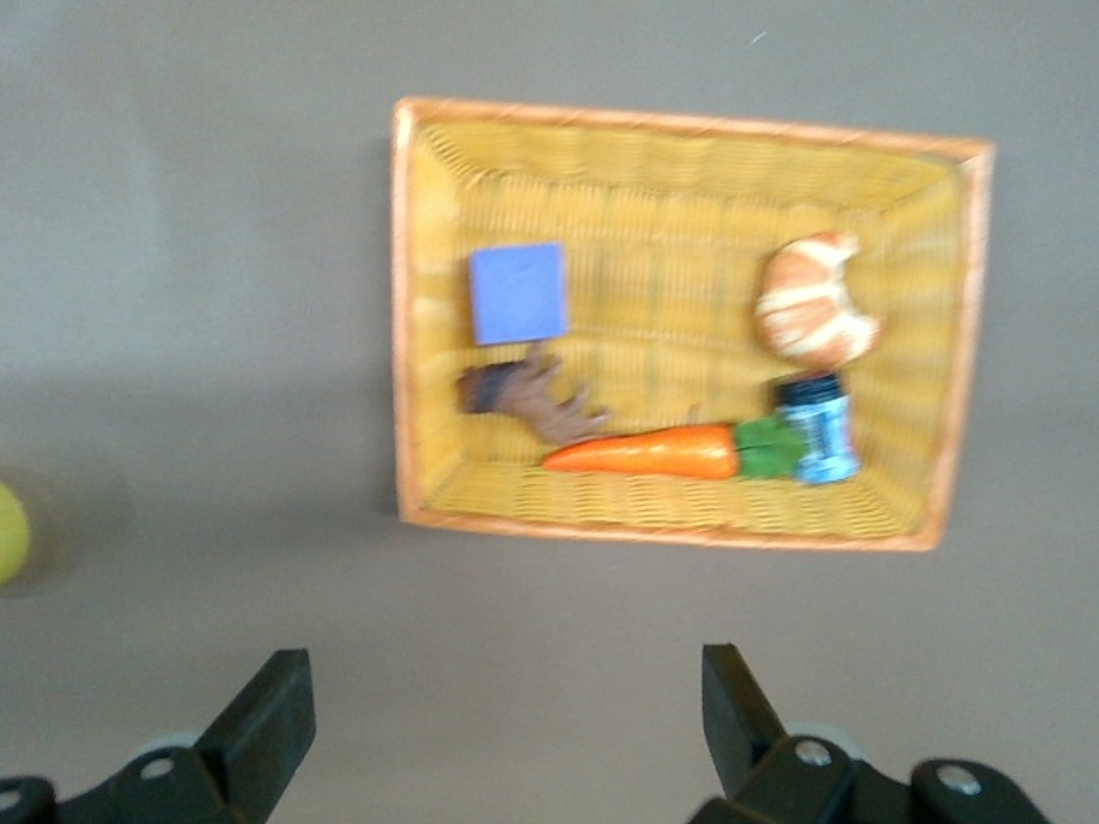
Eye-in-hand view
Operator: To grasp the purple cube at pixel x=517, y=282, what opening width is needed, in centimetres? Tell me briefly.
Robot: 6.1 centimeters wide.
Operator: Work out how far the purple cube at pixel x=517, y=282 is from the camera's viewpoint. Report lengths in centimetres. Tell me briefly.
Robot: 43.8 centimeters from the camera.
